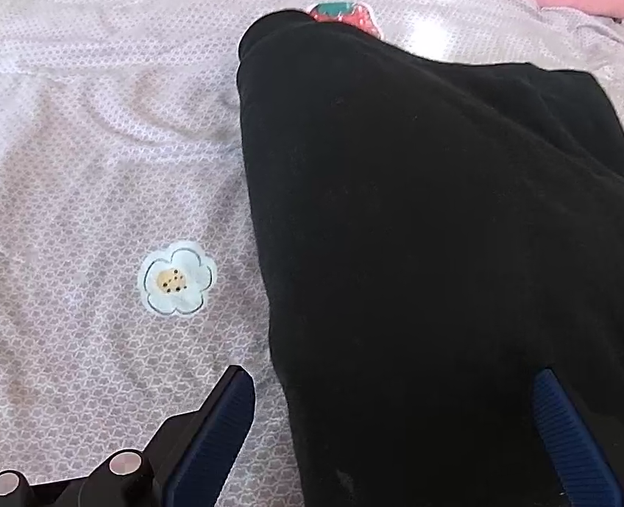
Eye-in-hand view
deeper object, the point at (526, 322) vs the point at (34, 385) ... point at (34, 385)
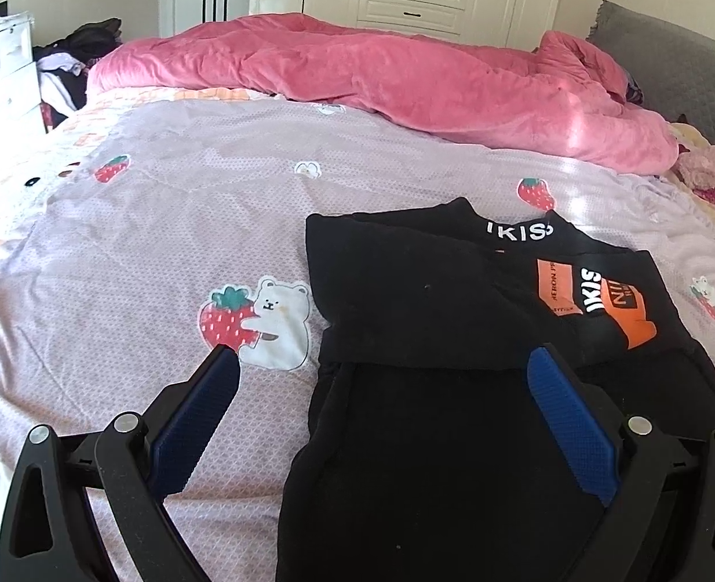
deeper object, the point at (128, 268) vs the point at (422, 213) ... point at (422, 213)
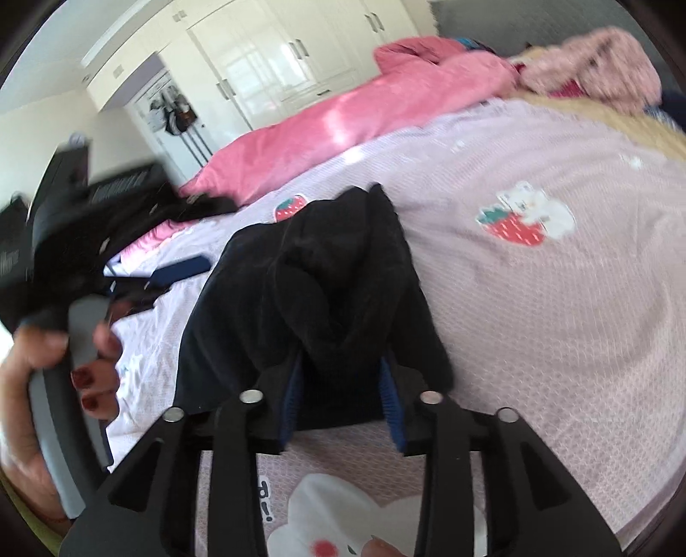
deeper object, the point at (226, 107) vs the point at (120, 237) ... point at (226, 107)
